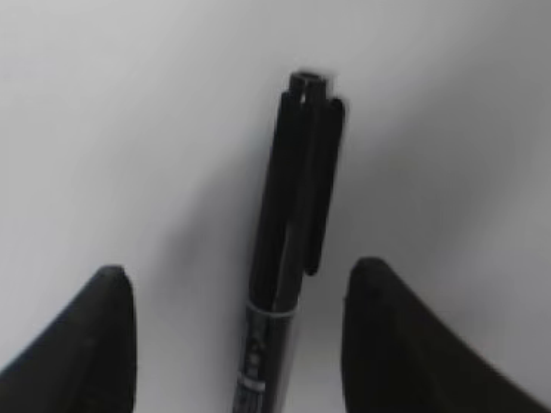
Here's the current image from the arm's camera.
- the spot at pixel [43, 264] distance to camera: 16 centimeters
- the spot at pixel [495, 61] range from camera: 14 centimeters
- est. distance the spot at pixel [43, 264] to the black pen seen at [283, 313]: 5 centimeters
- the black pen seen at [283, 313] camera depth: 15 centimeters
